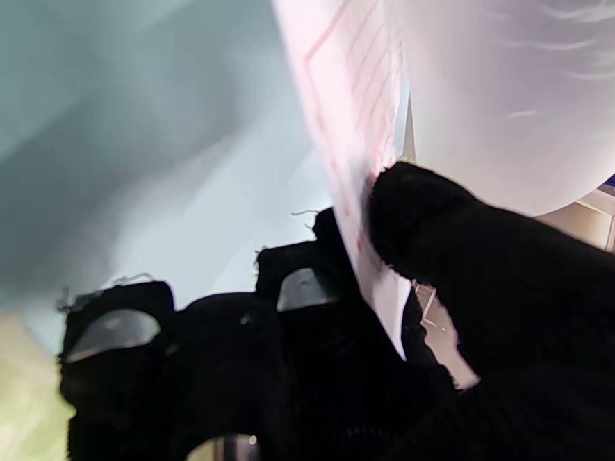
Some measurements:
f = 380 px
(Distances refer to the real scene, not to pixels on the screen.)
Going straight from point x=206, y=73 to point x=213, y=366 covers 90 millimeters.
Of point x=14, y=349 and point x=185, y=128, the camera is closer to point x=14, y=349.
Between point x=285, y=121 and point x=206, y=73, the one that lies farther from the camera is point x=285, y=121.
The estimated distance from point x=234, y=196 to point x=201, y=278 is 36 millimeters.
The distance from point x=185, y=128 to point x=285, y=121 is 61 millimeters.
